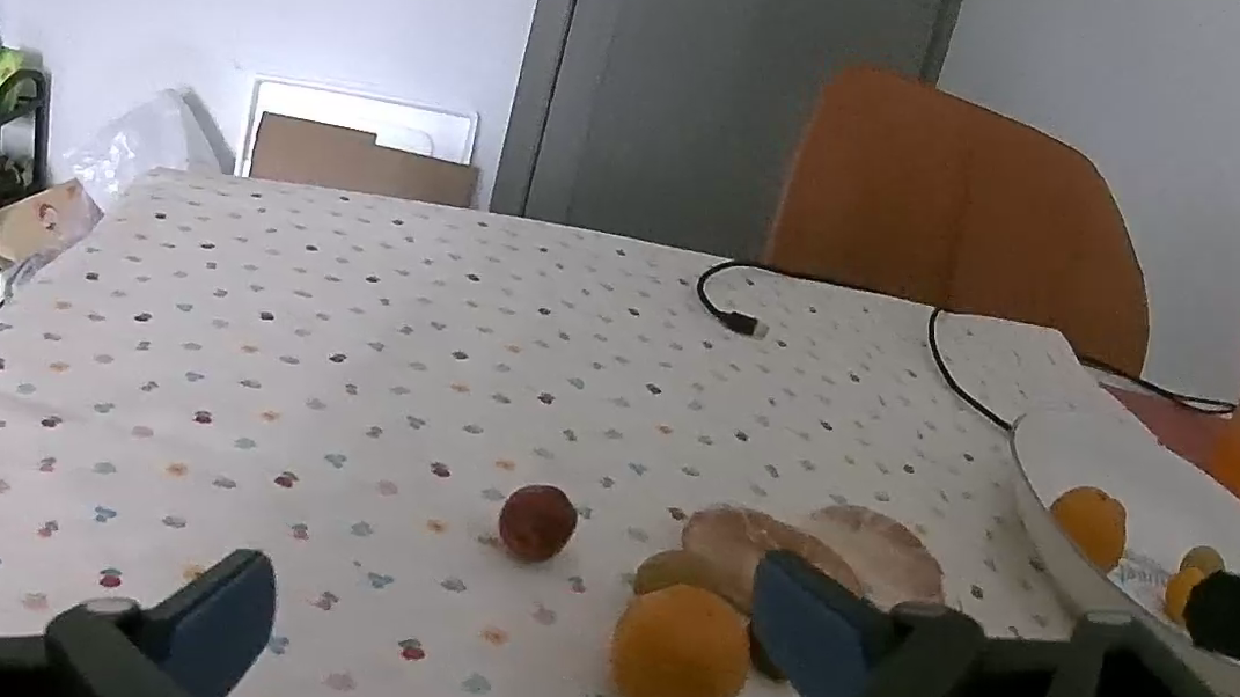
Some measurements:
> Could you tell me whether the dark brown round fruit @ (537, 522) would fit into a gap 1 cm wide? Write 1 for yes and 0 for no.
0
> how far apart the orange @ (1091, 516) and the dark brown round fruit @ (537, 522)
23.2 cm
> Give me the depth of the dark brown round fruit @ (537, 522).
26.2 cm
> Estimate the camera's range to the orange @ (1091, 516).
29.7 cm
